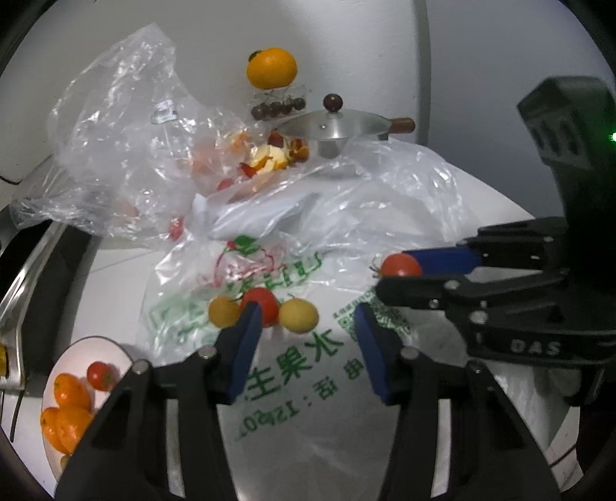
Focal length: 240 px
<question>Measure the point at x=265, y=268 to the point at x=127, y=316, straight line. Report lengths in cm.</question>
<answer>Approximately 15.7 centimeters.</answer>
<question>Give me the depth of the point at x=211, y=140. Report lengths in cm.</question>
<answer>Approximately 24.5 centimeters.</answer>
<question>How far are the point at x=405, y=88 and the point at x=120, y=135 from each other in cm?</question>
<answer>Approximately 78.5 centimeters.</answer>
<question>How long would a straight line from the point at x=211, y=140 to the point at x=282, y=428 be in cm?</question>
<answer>Approximately 29.0 centimeters.</answer>
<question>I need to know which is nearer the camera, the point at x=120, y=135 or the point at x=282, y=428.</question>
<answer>The point at x=282, y=428.</answer>
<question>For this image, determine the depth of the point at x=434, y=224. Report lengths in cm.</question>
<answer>Approximately 17.9 centimeters.</answer>
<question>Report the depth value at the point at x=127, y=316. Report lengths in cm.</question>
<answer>Approximately 18.0 centimeters.</answer>
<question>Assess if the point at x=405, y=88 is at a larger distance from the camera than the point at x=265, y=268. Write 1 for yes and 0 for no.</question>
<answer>1</answer>
